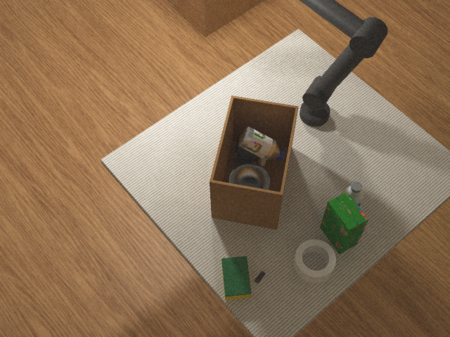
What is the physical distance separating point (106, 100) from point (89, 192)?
0.502 meters

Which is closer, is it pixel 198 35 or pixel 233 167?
pixel 233 167

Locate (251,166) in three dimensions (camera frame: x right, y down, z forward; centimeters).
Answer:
(8.2, -0.8, 185.4)

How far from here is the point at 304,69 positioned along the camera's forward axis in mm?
2087

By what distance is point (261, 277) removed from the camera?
5.544ft

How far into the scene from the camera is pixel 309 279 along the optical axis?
1.671m

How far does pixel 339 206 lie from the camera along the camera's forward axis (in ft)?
5.320

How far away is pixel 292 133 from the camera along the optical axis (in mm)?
1683

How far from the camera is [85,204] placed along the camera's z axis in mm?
2560

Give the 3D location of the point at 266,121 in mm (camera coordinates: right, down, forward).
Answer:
(126, -145, 1816)

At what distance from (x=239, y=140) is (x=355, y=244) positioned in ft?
1.499

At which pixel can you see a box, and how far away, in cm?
(343, 222), 159.9 cm

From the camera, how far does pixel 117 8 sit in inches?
124.37

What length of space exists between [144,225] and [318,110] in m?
0.973

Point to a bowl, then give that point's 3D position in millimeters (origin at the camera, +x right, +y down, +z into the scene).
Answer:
(250,176), at (80, 25, 1858)

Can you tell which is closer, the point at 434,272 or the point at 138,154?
the point at 138,154

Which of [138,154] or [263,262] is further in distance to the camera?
[138,154]

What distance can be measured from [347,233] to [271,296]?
0.280 metres

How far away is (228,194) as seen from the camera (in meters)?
1.646
